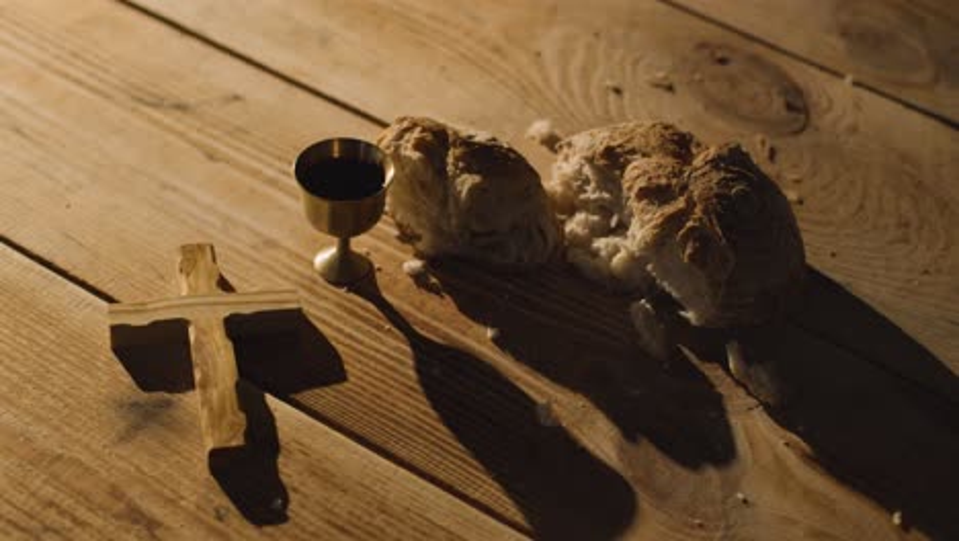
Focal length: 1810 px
how far the gold chalice at pixel (343, 199) from the broken bread at pixel (681, 234)
1) 76 millimetres
2) 154 millimetres
3) 309 millimetres
2
Where along the depth axis is the gold chalice at pixel (343, 199), counting from the camera?
1) 455 millimetres
2) 257 millimetres
3) 1427 millimetres
4) 806 millimetres
4
How far into the scene is the wooden cross, counting from the camera?
1) 336 millimetres
2) 518 millimetres
3) 218 millimetres
4) 798 millimetres
4
Estimate the camera's range to the bread crust at pixel (466, 195).
1) 454 millimetres
2) 247 millimetres
3) 834 millimetres
3
The broken bread at pixel (681, 234) is less than 400 millimetres from camera, true?
1) Yes
2) No
2
Based on this photo, what's the distance between the bread crust at pixel (466, 195) and the wooden cross at pixel (203, 337)?
1) 245 millimetres
2) 76 millimetres
3) 137 millimetres
4) 439 millimetres
3
How far is the spot at (283, 406) from the spot at (44, 181)?
1) 1346 millimetres
2) 178 millimetres
3) 685 millimetres
4) 349 millimetres
2
